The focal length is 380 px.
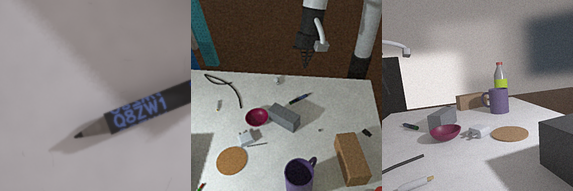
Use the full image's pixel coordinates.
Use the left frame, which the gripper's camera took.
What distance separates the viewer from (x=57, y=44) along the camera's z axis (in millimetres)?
232

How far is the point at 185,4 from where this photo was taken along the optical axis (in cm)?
23.4

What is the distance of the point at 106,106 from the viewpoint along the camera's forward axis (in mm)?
238

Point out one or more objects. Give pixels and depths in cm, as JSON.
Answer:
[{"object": "marker", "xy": [155, 105], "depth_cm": 22.6}]

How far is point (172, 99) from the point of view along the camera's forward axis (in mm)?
227

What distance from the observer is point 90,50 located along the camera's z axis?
23.4 cm

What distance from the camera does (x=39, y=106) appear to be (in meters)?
0.235
